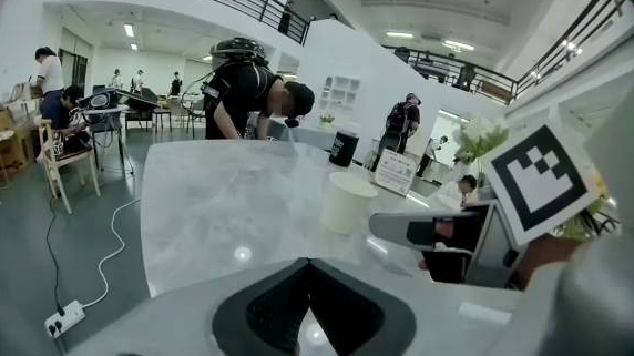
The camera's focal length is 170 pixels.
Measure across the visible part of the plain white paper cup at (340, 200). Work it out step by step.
True size ≈ 5.8 cm
Endpoints: (327, 191), (361, 215)
Size in the image = √((361 − 327)² + (215 − 191)²) = 42 px
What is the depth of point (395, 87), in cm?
303.0
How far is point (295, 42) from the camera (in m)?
3.911
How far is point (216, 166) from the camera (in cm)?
32.5
